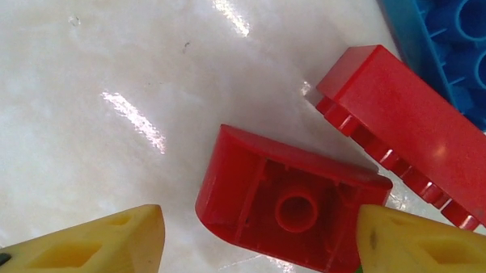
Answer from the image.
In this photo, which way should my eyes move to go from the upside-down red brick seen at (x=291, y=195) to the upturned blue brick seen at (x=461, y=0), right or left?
Right.
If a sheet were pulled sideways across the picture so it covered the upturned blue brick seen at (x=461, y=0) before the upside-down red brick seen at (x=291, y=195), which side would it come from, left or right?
Right.
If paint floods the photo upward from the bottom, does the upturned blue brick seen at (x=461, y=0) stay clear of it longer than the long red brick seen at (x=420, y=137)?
Yes.
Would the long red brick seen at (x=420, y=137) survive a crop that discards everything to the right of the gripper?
No.
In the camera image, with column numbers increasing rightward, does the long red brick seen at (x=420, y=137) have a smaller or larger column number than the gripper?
Larger.
